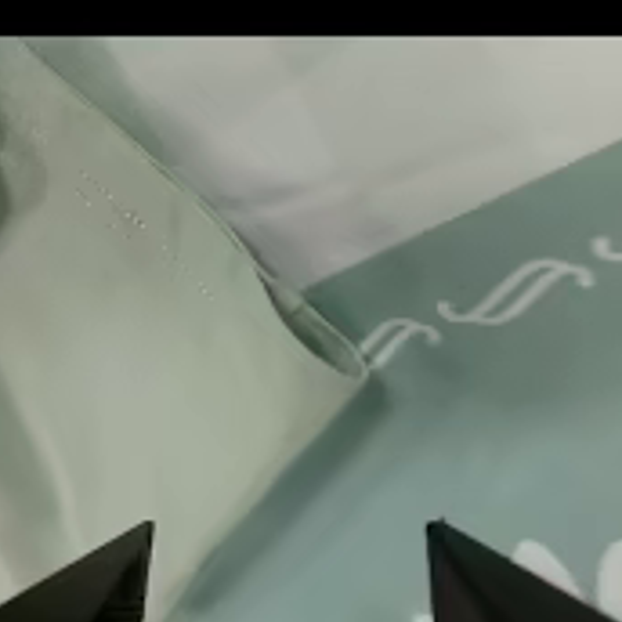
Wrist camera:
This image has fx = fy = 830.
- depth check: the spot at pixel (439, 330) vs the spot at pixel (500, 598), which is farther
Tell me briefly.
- The spot at pixel (439, 330), by depth.
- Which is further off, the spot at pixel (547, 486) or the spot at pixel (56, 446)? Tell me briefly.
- The spot at pixel (56, 446), I'd say.
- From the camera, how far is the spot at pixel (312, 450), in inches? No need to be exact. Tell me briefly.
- Its depth is about 8 inches.
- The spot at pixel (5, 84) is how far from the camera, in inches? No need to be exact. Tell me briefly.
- Maybe 9 inches.
